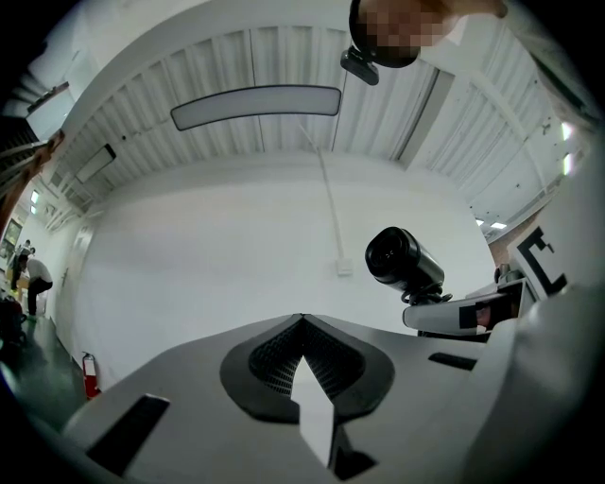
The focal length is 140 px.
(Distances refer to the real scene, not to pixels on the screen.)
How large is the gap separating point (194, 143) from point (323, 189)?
4.759ft

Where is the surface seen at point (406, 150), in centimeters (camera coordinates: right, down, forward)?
(114.6, -103.0, 122.1)

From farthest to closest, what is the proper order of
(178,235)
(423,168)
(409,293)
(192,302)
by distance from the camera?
(423,168) → (178,235) → (192,302) → (409,293)

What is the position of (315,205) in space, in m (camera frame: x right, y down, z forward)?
(0.087, -0.266, 0.989)

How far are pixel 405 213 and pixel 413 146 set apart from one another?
2.767 feet

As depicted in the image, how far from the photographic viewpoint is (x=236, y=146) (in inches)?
48.42

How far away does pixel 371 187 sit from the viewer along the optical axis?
111.4cm

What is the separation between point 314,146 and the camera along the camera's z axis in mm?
1278

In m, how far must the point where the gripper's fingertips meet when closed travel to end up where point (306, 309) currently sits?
0.640

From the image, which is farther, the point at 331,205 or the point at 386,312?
the point at 331,205

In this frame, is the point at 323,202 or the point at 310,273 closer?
the point at 310,273

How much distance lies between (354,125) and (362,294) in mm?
1454

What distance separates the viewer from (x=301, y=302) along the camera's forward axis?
701mm

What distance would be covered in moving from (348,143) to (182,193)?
66.15 inches

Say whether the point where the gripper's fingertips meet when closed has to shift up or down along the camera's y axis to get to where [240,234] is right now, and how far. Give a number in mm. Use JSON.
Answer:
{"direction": "up", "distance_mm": 105}

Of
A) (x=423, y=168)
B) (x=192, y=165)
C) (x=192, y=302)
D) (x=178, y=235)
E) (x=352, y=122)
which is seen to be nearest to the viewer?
(x=192, y=302)

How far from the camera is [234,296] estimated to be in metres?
0.696

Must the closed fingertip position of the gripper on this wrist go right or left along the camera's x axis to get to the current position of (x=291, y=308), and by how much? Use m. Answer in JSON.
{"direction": "left", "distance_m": 0.066}

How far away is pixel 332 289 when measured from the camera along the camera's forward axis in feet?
2.407

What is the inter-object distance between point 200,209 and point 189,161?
93.7 cm

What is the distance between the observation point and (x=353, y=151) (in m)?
1.340

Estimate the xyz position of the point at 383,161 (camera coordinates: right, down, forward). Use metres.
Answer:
(0.898, -0.918, 1.346)

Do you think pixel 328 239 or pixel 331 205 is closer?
pixel 328 239

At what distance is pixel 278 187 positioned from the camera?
1.061 metres

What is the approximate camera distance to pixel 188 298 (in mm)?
669

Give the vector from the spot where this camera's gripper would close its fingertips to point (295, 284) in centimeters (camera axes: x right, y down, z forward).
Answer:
(-4.8, 16.5, 63.1)

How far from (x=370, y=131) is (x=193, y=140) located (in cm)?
180.0
